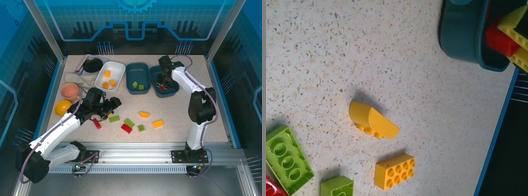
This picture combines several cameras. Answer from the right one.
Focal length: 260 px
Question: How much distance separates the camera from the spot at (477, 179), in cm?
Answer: ~69.0 cm

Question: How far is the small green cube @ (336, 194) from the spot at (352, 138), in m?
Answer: ~0.066 m

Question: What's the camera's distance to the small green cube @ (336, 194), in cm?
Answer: ~26.8 cm

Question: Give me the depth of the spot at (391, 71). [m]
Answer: ~0.329 m

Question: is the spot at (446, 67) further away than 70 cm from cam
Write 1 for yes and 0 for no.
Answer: 0

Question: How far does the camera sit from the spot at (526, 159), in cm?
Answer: ~71.7 cm

